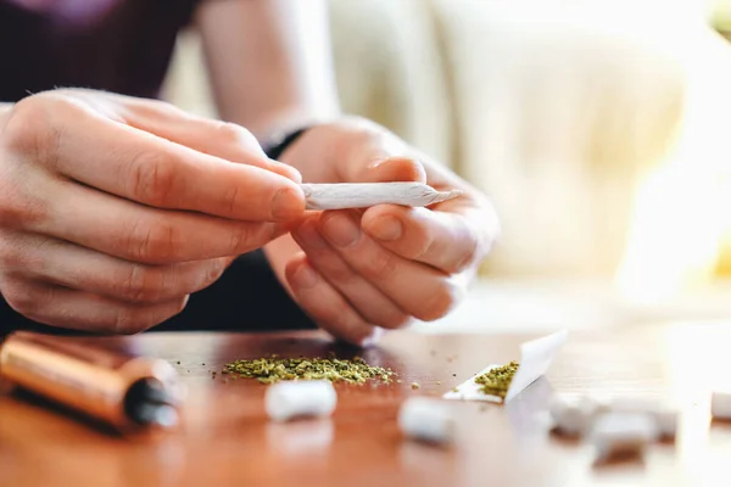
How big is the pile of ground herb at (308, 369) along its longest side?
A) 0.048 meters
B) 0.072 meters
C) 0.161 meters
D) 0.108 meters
B)
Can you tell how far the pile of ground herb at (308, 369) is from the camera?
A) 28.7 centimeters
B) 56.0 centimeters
B)
